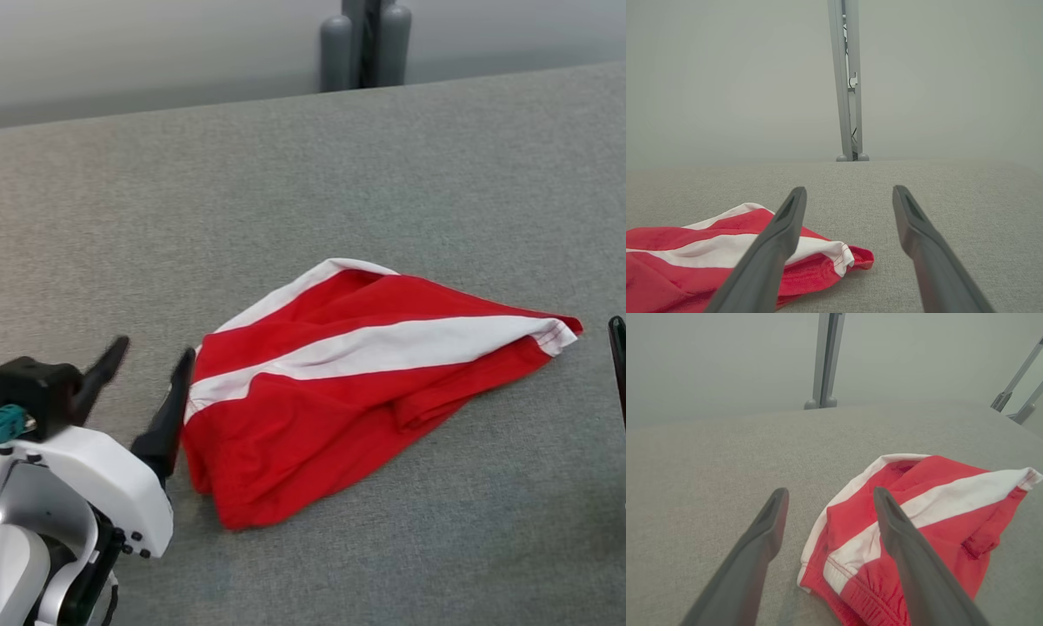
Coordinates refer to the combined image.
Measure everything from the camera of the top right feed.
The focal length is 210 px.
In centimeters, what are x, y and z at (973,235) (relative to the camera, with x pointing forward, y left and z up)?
(24.6, -17.0, -9.7)

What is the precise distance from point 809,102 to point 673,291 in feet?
1.93

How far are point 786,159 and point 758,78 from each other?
0.28 m

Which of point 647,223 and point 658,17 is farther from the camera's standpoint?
point 658,17

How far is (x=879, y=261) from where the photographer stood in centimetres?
22.7

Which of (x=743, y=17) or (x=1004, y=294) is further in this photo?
(x=743, y=17)

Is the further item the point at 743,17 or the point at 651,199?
the point at 743,17

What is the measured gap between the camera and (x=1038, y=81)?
570 millimetres

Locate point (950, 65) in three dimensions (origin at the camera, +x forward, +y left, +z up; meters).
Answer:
(0.594, -0.323, 0.252)

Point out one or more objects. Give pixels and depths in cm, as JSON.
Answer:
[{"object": "grey post", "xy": [847, 86], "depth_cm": 66.9}, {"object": "crumpled red garment", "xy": [677, 261], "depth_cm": 22.0}]

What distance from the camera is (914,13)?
557 millimetres

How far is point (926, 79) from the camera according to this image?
620 mm

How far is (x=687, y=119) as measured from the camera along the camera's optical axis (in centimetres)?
75.7

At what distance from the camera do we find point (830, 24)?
59.3 centimetres

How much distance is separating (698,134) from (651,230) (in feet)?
2.01

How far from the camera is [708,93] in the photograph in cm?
71.0

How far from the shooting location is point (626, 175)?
51.3 cm
